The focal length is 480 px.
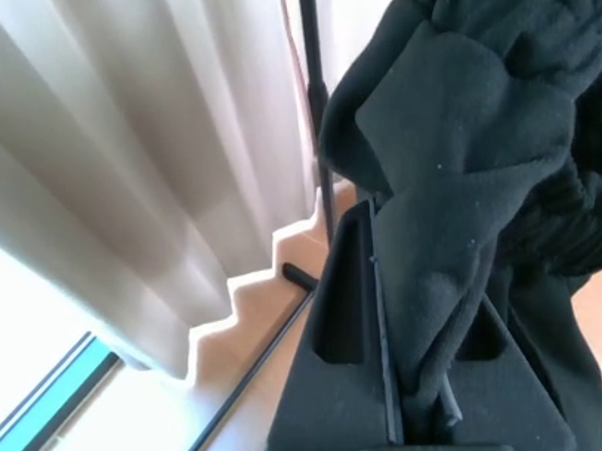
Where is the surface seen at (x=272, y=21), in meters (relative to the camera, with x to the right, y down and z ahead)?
(-0.052, -0.390, 0.946)

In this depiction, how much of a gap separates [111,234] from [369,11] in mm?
827

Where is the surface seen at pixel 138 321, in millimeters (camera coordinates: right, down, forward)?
(-345, 206, 1072)

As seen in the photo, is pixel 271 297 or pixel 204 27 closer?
pixel 204 27

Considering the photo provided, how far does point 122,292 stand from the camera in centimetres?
100.7

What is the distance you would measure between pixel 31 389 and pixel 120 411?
0.230 meters

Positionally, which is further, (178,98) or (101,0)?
(178,98)

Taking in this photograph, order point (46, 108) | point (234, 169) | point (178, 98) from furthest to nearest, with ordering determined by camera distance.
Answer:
point (234, 169) > point (178, 98) > point (46, 108)

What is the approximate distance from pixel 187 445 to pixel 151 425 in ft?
0.380

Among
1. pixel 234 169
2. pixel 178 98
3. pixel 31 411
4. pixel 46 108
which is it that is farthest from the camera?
pixel 31 411

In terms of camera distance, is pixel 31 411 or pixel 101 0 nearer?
pixel 101 0

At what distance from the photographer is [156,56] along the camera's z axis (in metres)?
0.790

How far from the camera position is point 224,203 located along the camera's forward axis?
1.153 meters

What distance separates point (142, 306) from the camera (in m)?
1.094

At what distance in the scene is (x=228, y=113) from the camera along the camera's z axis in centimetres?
105.1

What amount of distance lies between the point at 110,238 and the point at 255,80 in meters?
0.432

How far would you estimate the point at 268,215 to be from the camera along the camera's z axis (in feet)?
4.720

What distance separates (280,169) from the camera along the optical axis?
1313 millimetres

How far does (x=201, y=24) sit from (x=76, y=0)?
0.243 metres

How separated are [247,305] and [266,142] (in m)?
0.506

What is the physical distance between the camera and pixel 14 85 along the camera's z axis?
0.644m

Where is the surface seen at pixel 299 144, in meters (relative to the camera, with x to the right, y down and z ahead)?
(-0.002, -0.208, 1.250)

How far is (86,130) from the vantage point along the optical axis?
0.728 meters
